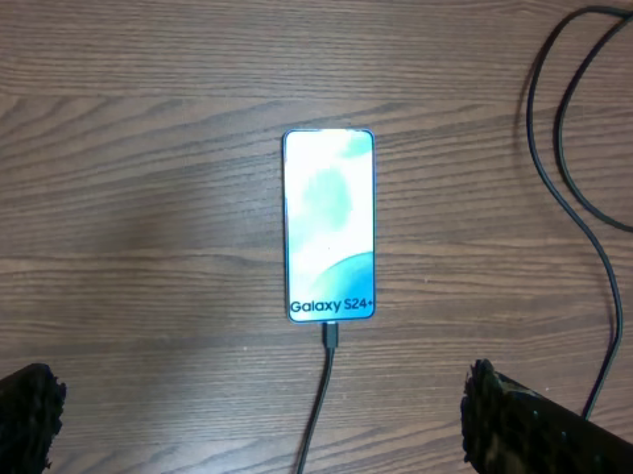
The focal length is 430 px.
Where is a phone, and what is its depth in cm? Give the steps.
Location: (329, 156)
Opposite edges: (329, 129), (329, 320)
Apparent span = 320 - 129 = 191 px
Physical span ~ 15.6 cm
Depth = focal length * physical span / apparent span = 430 * 15.6 / 191 = 35.1 cm
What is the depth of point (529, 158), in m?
0.382
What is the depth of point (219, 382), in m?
0.356
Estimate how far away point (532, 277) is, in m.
0.389
